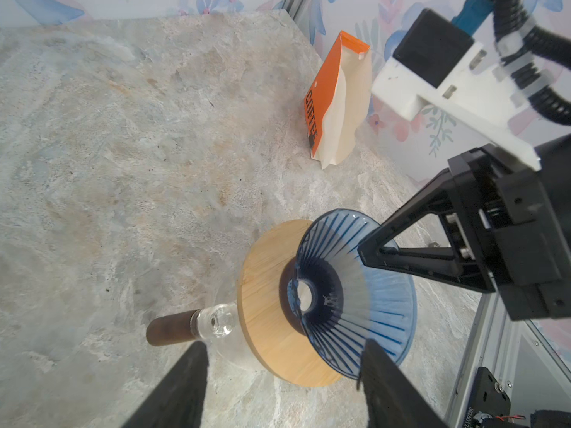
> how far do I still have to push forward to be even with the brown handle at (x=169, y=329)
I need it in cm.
8.4 cm.
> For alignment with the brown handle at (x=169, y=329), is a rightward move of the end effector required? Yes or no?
No.
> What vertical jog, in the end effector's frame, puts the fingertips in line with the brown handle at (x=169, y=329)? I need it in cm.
Down by 9.0 cm.
